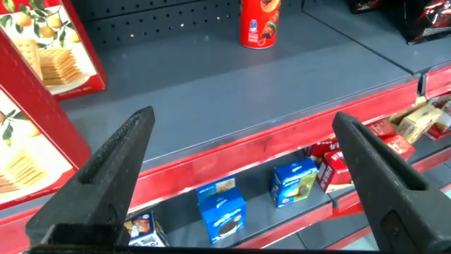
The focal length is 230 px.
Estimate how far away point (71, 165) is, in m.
0.205
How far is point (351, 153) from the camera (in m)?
0.111
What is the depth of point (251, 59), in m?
0.382
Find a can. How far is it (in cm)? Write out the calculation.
Position in the image: (258, 22)
Edges: (240, 23), (277, 24)
Apparent size = √((277 - 240)² + (24 - 23)²) = 37 px
Real size ≈ 6.2 cm
Depth = focal length · real size / apparent size = 230 · 6.2 / 37 = 38.5 cm
